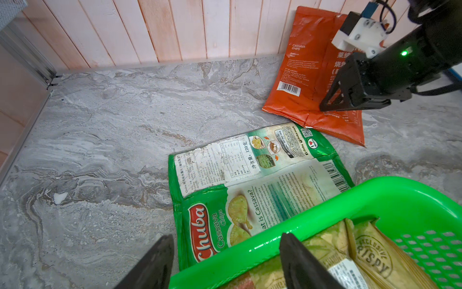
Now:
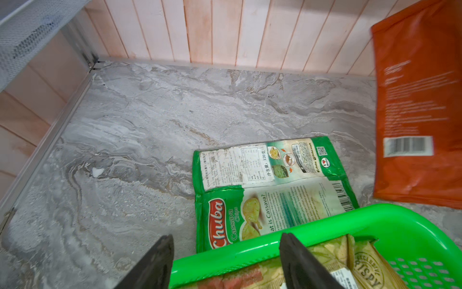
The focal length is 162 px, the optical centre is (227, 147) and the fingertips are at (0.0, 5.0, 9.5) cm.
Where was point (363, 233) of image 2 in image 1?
[362, 213]
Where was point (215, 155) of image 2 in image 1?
[191, 156]
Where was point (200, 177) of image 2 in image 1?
[177, 183]
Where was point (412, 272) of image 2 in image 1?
[421, 248]
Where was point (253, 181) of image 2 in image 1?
[236, 177]
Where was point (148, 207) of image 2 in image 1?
[121, 227]
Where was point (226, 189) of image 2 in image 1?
[206, 191]
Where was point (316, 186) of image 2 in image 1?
[306, 170]
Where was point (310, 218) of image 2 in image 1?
[303, 206]
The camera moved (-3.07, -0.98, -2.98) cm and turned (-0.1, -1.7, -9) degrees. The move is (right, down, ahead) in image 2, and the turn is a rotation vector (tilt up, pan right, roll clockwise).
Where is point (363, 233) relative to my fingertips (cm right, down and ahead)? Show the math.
In image 1: (362, 213)
Lens distortion: small
With the camera's turn undone = (362, 213) rotated by (0.1, 1.7, 9) degrees = (358, 235)
Disparity in x = 358 − 363 = -5 px, too small to triangulate
Depth ≈ 21.4 cm
Right of the camera ≈ 18.1 cm
Down from the camera ≈ 10.6 cm
Offset = (right, down, depth) − fingertips = (18.1, 10.6, 21.4) − (0.0, 5.0, 9.5) = (18.1, 5.6, 11.9) cm
Would the fingertips close on that exact spot? no
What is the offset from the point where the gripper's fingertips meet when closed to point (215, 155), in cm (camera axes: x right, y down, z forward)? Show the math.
In image 1: (191, 156)
Lens distortion: small
With the camera's turn undone = (191, 156) rotated by (0.1, 1.7, 9) degrees = (195, 150)
Disparity in x = 195 − 215 = -20 px
Pixels from centre = 195 − 227 = -32 px
Depth = (focal length × move right − pixels from centre × move ahead) / disparity = (162 × (-3.07) − (-32) × (-2.98)) / (-20) = (-497.34 − 95.36) / (-20) = -592.7 / (-20) = 29.6 cm
Right of the camera = (x − centre x) × depth / focal length = (215 − 227) × 29.6 / 162 = -2.2 cm
Down from the camera = (y − centre y) × depth / focal length = (155 − 147) × 29.6 / 162 = 1.5 cm
Offset = (right, down, depth) − fingertips = (-2.2, 1.5, 29.6) − (0.0, 5.0, 9.5) = (-2.2, -3.5, 20.1) cm
Would the fingertips close on that exact spot? no
